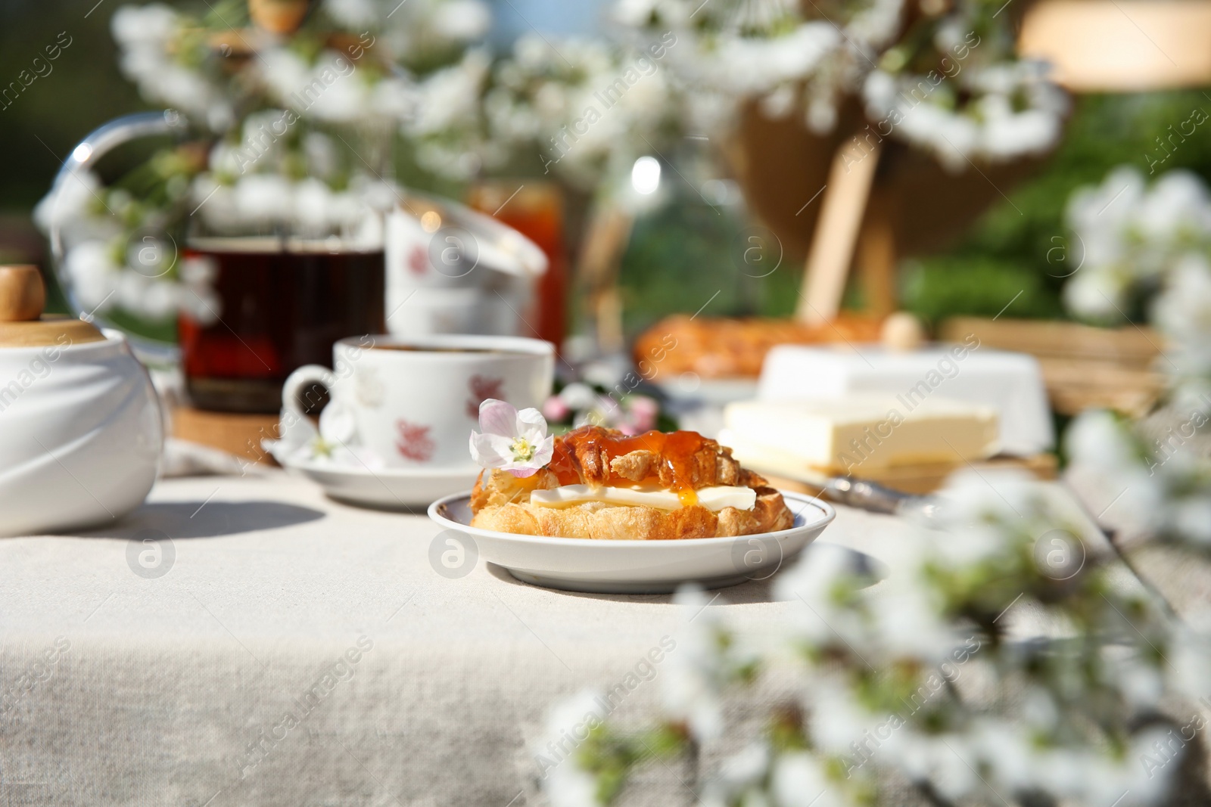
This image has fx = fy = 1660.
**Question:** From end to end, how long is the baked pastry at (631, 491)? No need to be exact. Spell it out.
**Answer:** Four inches

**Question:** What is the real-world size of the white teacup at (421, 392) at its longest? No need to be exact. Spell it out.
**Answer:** Five inches

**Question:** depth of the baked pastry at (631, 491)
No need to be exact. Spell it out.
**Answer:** Twenty-three inches

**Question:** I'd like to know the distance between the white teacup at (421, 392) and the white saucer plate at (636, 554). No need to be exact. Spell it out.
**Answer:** Seven inches

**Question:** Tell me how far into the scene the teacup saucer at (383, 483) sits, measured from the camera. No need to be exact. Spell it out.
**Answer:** Twenty-eight inches

